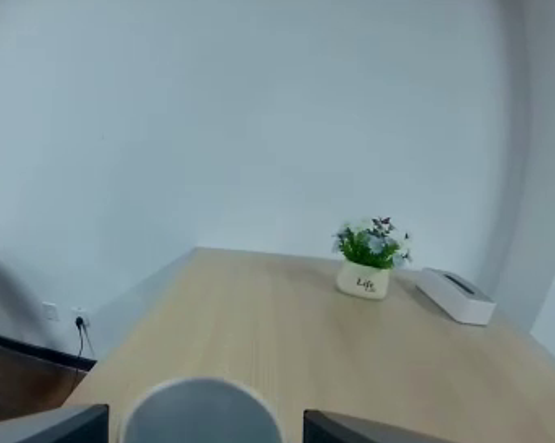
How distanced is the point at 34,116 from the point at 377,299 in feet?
4.316

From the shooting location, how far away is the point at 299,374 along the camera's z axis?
0.970 feet

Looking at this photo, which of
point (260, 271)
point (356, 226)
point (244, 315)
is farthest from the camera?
point (260, 271)

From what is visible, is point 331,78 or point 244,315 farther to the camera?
point 331,78

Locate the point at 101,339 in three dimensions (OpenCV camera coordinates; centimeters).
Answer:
(-79.3, 51.8, 83.1)

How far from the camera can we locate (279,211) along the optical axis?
0.832 m

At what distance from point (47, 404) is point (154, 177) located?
3.872ft

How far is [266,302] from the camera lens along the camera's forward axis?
1.603 feet

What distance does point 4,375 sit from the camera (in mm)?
602

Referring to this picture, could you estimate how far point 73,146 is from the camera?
71.8 centimetres

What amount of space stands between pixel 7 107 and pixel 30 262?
0.714 meters

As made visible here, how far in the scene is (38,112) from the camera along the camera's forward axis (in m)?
0.674

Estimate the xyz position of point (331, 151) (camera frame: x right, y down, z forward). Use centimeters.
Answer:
(17.2, -21.8, 81.7)

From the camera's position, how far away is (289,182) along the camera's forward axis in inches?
32.31

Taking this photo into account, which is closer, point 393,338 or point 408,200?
point 393,338

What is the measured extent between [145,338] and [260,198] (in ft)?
1.936

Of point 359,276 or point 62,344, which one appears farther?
point 62,344

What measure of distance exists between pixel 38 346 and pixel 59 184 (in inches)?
37.74

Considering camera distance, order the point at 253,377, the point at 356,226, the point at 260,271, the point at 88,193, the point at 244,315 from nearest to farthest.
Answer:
the point at 253,377 < the point at 244,315 < the point at 356,226 < the point at 260,271 < the point at 88,193

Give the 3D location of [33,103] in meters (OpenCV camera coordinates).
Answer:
(-0.882, -0.557, 0.666)

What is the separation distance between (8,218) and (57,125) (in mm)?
508

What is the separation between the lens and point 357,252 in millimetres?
580

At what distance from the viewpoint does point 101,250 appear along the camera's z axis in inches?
30.81
